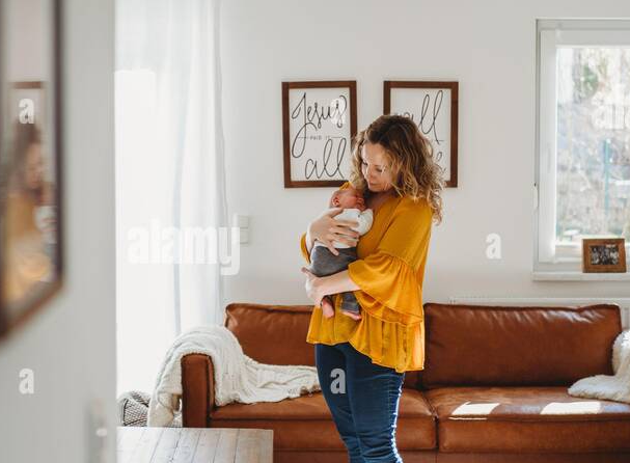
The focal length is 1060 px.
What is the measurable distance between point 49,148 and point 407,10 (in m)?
4.42

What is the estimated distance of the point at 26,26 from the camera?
99cm

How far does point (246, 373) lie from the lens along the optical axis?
451 cm

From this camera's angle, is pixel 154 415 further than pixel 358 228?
Yes

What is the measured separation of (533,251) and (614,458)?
4.22 ft

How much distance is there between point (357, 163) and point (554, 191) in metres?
2.39

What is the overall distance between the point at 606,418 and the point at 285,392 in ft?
4.26

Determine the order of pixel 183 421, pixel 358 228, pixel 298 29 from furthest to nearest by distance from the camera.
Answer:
pixel 298 29, pixel 183 421, pixel 358 228

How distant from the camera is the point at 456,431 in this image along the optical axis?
14.4 ft

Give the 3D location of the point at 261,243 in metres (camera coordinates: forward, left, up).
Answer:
(5.29, 0.27, -0.06)

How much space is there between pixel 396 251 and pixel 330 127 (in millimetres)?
2147

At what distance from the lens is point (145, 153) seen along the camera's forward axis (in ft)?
16.7

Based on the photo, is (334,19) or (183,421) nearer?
(183,421)

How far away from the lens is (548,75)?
5.50m

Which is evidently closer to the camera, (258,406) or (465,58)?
(258,406)

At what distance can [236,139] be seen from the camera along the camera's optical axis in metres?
5.26

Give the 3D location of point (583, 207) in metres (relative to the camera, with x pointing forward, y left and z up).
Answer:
(5.54, -1.33, 0.12)

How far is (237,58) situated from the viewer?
525cm

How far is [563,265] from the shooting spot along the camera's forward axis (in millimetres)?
5522

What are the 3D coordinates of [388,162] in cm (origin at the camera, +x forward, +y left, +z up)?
(322, -21, 20)

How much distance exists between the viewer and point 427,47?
535 centimetres

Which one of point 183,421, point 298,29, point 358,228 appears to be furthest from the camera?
point 298,29

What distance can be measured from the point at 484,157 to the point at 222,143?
1.29 metres
